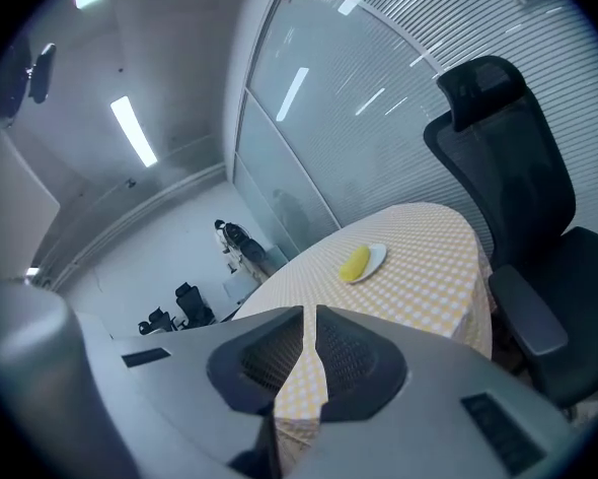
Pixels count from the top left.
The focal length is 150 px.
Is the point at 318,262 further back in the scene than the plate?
yep
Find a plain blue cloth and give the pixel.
plain blue cloth not found
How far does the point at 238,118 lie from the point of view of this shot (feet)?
4.9
